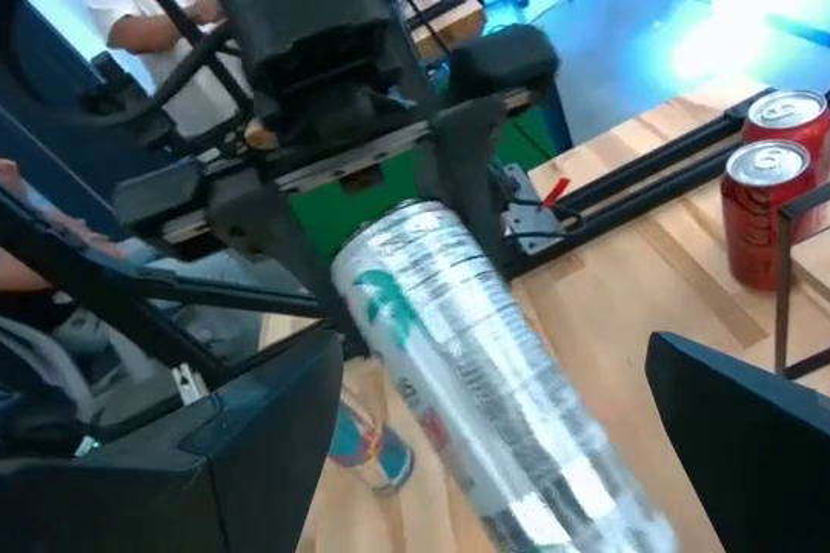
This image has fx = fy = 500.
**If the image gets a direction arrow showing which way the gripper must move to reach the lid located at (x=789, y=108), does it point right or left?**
Right

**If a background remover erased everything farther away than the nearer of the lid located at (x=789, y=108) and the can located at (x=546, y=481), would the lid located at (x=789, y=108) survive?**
No

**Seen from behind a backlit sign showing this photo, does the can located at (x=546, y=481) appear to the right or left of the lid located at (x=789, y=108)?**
Right

